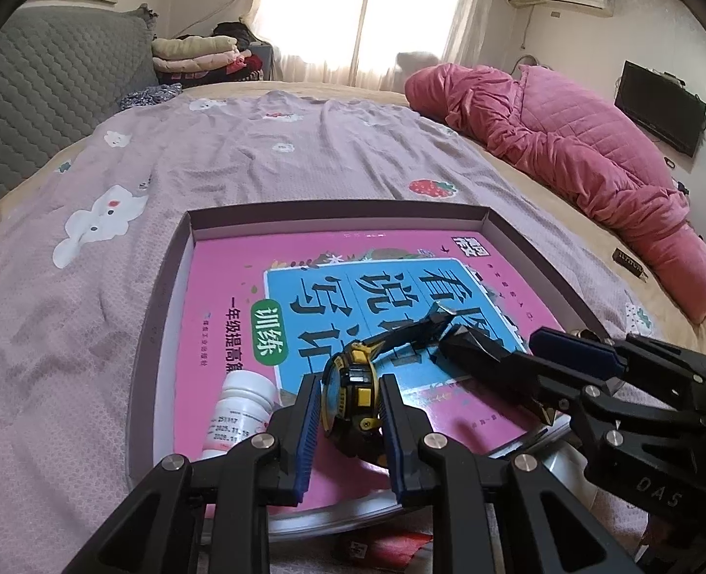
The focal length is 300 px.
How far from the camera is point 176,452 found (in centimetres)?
10.7

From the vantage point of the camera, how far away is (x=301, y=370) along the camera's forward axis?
0.156 metres

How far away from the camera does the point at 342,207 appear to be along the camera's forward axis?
0.258m

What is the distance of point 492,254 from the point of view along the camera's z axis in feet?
0.911

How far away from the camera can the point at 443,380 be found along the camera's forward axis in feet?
0.533

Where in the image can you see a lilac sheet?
(258,160)

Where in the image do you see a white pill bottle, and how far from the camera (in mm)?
(243,409), 109 mm

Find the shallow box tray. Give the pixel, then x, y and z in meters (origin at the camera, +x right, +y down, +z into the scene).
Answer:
(336, 209), at (-0.015, -0.068, 0.257)

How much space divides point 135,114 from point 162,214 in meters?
0.637

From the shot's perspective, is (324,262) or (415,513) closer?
(415,513)

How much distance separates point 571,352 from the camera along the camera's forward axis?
5.03 inches

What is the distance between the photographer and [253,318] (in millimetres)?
179

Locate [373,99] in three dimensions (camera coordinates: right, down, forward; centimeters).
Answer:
(8.8, -80.1, 109.2)

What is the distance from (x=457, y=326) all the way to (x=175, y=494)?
166mm

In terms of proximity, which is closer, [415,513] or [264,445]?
[264,445]

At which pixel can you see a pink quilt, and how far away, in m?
(575,150), 0.549 m

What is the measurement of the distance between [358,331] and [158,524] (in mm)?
153

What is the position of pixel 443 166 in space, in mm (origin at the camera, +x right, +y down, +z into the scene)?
(148, -199, 448)

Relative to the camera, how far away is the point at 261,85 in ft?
3.848

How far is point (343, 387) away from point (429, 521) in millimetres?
87

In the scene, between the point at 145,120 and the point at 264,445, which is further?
the point at 145,120
